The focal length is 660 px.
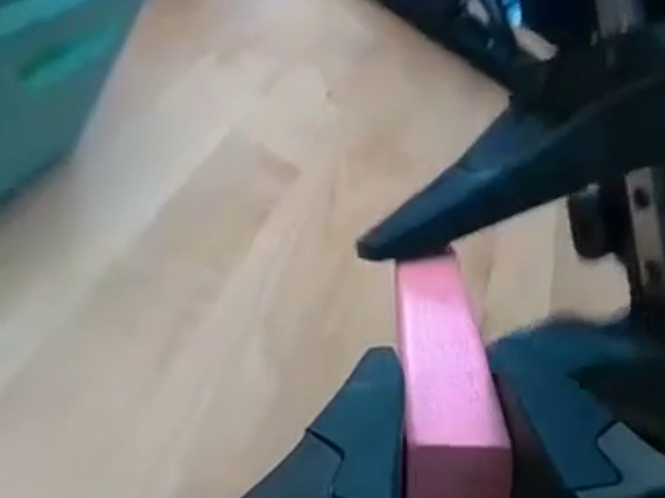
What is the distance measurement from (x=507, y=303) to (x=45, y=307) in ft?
0.891

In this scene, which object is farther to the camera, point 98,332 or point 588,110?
point 98,332

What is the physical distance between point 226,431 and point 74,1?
171mm

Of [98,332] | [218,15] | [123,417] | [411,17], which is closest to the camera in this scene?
[123,417]

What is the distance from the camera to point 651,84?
140 mm

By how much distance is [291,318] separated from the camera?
1.086 feet

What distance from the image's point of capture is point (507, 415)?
7.9 centimetres

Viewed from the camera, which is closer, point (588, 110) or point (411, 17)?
point (588, 110)

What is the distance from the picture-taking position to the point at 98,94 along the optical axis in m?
0.315

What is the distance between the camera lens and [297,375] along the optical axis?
309 millimetres

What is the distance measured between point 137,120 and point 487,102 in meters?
0.336

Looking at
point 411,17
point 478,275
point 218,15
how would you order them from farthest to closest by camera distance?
point 411,17 > point 218,15 > point 478,275

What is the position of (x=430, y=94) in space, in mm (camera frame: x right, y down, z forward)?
(82, -128, 551)

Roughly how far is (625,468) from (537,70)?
0.133m

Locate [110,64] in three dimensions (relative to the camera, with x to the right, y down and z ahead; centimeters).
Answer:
(-10.0, -8.3, 30.3)

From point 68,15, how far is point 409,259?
0.154 metres

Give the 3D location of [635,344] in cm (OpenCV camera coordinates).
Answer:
(7.4, 2.3, 15.7)

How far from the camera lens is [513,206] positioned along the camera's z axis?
143 millimetres

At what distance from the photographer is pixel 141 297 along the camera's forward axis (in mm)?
299

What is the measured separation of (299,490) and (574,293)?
0.435 meters

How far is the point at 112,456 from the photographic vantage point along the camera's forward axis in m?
0.247

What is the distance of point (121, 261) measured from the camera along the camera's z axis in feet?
1.009

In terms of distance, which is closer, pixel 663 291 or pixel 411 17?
pixel 663 291
